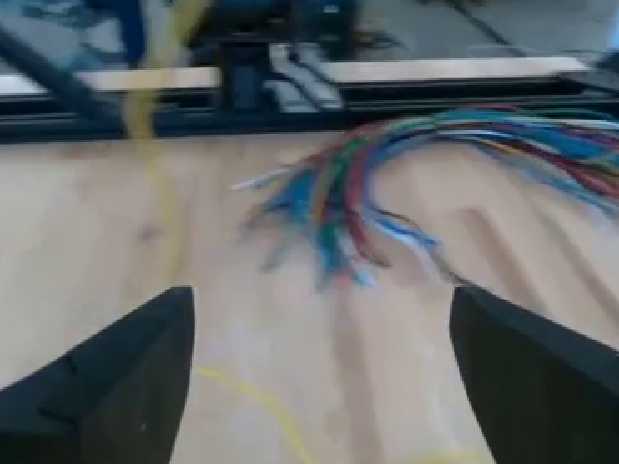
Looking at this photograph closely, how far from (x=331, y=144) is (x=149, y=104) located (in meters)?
0.183

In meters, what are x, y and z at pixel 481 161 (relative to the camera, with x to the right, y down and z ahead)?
(0.140, -0.058, 0.452)

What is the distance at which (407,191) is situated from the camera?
1.367 ft

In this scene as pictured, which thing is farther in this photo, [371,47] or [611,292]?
[371,47]

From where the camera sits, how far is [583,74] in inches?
21.97

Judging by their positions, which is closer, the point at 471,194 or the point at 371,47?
the point at 471,194

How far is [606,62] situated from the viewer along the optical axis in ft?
5.713

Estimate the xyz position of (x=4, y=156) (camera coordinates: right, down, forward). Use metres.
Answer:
(-0.268, -0.067, 0.456)

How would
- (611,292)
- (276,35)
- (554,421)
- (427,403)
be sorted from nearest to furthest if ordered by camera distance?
(554,421), (427,403), (611,292), (276,35)

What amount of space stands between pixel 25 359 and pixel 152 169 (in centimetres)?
20.1

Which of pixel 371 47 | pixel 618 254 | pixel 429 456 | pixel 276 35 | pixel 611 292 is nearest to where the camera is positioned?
pixel 429 456

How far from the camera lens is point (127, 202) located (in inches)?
15.78

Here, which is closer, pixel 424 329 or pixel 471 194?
pixel 424 329

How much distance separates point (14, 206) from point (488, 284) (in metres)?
0.340

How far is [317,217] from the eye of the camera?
0.373 meters

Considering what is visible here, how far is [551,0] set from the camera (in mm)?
3450

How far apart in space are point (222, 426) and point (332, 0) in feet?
6.810

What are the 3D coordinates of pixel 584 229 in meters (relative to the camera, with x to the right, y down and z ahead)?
(0.187, -0.002, 0.379)

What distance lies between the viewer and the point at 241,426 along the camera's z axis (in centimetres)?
25.2

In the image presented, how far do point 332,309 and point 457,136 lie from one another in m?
0.235

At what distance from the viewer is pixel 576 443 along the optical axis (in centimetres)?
7.3

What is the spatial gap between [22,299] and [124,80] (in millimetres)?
332

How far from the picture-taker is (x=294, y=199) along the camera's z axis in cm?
39.2
